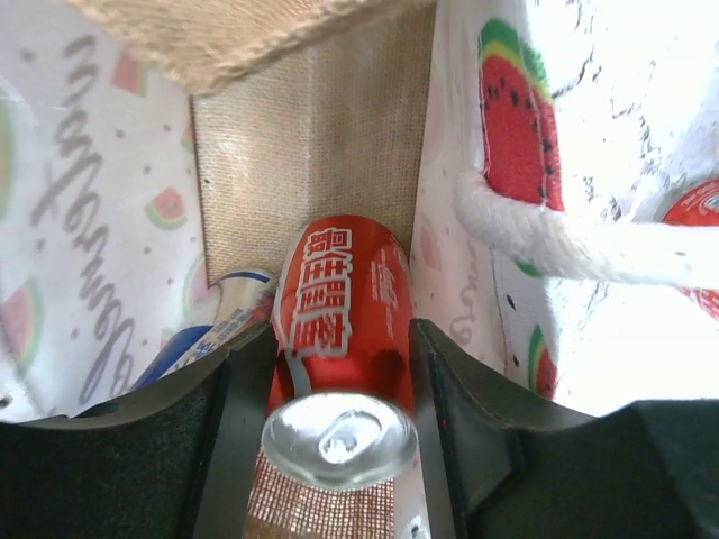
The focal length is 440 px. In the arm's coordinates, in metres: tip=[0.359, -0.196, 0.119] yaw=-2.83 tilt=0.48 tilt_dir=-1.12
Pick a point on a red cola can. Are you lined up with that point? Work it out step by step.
Red cola can: pixel (338, 432)
Going straight down, the gripper lands at: (342, 330)
Error right in the image ≈ 0.001 m
Error up in the image ≈ -0.024 m
Image right, in the arm's axes = (cos(yaw), sin(yaw)) = (cos(-2.83), sin(-2.83)) = (-0.952, -0.307)
Image up, in the arm's axes = (-sin(yaw), cos(yaw)) = (0.307, -0.952)
Move = error right · image right + error up · image up = 0.001 · (-0.952, -0.307) + (-0.024) · (0.307, -0.952) = (-0.008, 0.023) m
Goal = tip + move = (0.359, -0.196) + (-0.008, 0.023) = (0.351, -0.173) m
Distance to move = √((-0.008)² + 0.023²) = 0.024 m
Lined up (within 0.02 m)? 0.024 ≥ 0.02, so no
